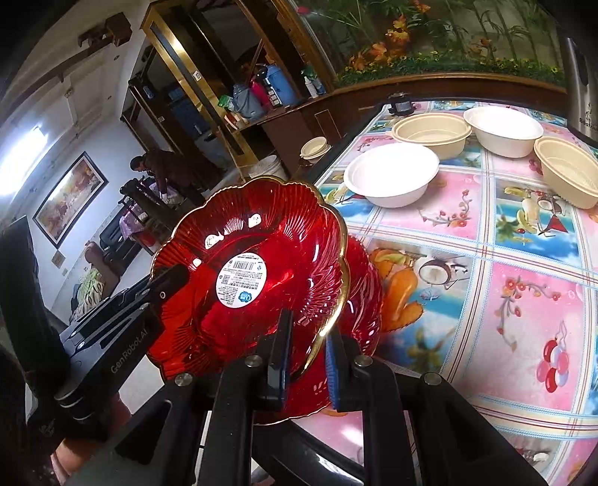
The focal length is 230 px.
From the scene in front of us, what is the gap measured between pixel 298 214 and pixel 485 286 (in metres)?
0.18

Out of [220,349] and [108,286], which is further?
[108,286]

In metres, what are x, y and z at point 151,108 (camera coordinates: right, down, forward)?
(-2.408, -2.332, 2.426)

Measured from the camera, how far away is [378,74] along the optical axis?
0.99 metres

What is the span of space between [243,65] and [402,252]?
7.907ft

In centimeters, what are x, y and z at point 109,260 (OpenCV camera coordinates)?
(-355.9, 5.9, 306.4)

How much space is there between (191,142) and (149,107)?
101.7 centimetres

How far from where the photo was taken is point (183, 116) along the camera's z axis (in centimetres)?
347.5

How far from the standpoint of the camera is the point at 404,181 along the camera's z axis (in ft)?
1.00

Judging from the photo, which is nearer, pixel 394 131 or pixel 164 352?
pixel 164 352

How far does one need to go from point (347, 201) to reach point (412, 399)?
1.021ft

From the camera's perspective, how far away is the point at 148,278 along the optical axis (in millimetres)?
162

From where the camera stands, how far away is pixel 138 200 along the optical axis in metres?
0.91

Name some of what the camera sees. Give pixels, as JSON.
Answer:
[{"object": "table", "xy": [523, 299]}]

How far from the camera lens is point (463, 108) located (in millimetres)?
394

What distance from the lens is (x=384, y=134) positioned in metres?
0.45

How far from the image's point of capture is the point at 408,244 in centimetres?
24.1

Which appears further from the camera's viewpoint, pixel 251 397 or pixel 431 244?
pixel 431 244
